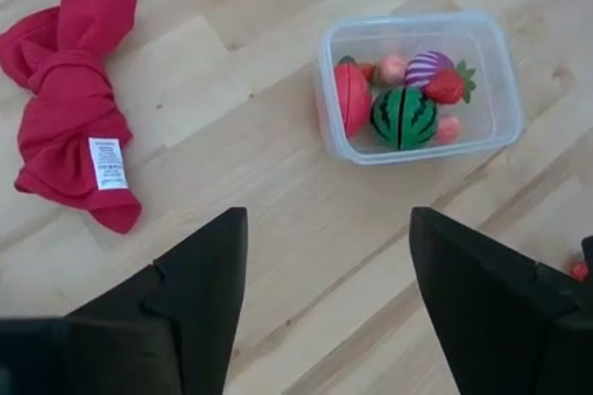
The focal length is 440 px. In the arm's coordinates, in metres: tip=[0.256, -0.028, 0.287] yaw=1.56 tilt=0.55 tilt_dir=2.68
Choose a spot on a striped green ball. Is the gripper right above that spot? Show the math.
Striped green ball: at (405, 109)
Going straight down, the gripper lands at: (219, 222)
Offset right in the image ≈ 0.154 m
Offset up in the image ≈ 0.098 m
Image right, in the arm's axes = (cos(yaw), sin(yaw)) = (cos(1.56), sin(1.56)) = (0.011, 1.000)
Image up, in the arm's axes = (-sin(yaw), cos(yaw)) = (-1.000, 0.011)
Move = offset right × image right + offset up × image up = 0.154 × (0.011, 1.000) + 0.098 × (-1.000, 0.011) = (-0.096, 0.155) m
New position = tip + move = (0.256, -0.028) + (-0.096, 0.155) = (0.160, 0.127) m
Length of the move = √((-0.096)² + 0.155²) = 0.182 m
Lined up (within 0.02 m)? 0.182 ≥ 0.02, so no
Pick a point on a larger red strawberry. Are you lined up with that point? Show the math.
Larger red strawberry: at (445, 89)
Going straight down, the gripper lands at: (219, 222)
Offset right in the image ≈ 0.192 m
Offset up in the image ≈ 0.117 m
Image right, in the arm's axes = (cos(yaw), sin(yaw)) = (cos(1.56), sin(1.56)) = (0.011, 1.000)
Image up, in the arm's axes = (-sin(yaw), cos(yaw)) = (-1.000, 0.011)
Move = offset right × image right + offset up × image up = 0.192 × (0.011, 1.000) + 0.117 × (-1.000, 0.011) = (-0.115, 0.193) m
New position = tip + move = (0.256, -0.028) + (-0.115, 0.193) = (0.141, 0.165) m
Length of the move = √((-0.115)² + 0.193²) = 0.225 m
Lined up (within 0.02 m)? 0.225 ≥ 0.02, so no
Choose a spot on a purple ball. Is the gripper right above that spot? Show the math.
Purple ball: at (430, 61)
Going straight down, the gripper lands at: (219, 222)
Offset right in the image ≈ 0.194 m
Offset up in the image ≈ 0.151 m
Image right, in the arm's axes = (cos(yaw), sin(yaw)) = (cos(1.56), sin(1.56)) = (0.011, 1.000)
Image up, in the arm's axes = (-sin(yaw), cos(yaw)) = (-1.000, 0.011)
Move = offset right × image right + offset up × image up = 0.194 × (0.011, 1.000) + 0.151 × (-1.000, 0.011) = (-0.149, 0.196) m
New position = tip + move = (0.256, -0.028) + (-0.149, 0.196) = (0.107, 0.168) m
Length of the move = √((-0.149)² + 0.196²) = 0.246 m
Lined up (within 0.02 m)? 0.246 ≥ 0.02, so no
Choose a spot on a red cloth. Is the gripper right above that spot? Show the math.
Red cloth: at (53, 48)
Going straight down, the gripper lands at: (219, 222)
Offset right in the image ≈ -0.140 m
Offset up in the image ≈ 0.142 m
Image right, in the arm's axes = (cos(yaw), sin(yaw)) = (cos(1.56), sin(1.56)) = (0.011, 1.000)
Image up, in the arm's axes = (-sin(yaw), cos(yaw)) = (-1.000, 0.011)
Move = offset right × image right + offset up × image up = -0.140 × (0.011, 1.000) + 0.142 × (-1.000, 0.011) = (-0.144, -0.138) m
New position = tip + move = (0.256, -0.028) + (-0.144, -0.138) = (0.112, -0.166) m
Length of the move = √((-0.144)² + (-0.138)²) = 0.199 m
Lined up (within 0.02 m)? 0.199 ≥ 0.02, so no
